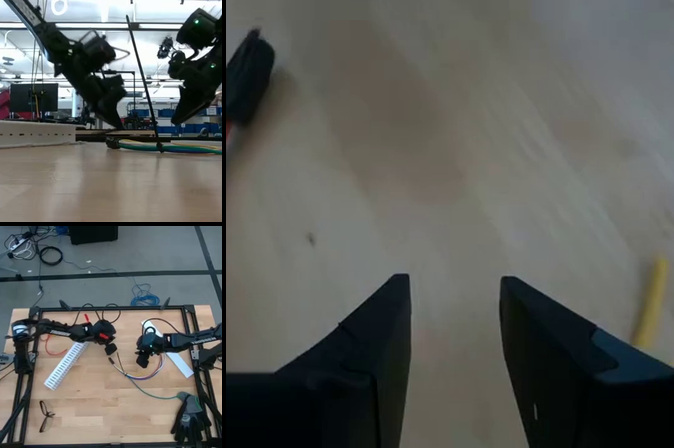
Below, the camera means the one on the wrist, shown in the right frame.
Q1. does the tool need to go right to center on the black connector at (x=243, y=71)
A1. No.

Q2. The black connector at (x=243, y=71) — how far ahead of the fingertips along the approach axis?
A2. Around 10.2 cm to go.

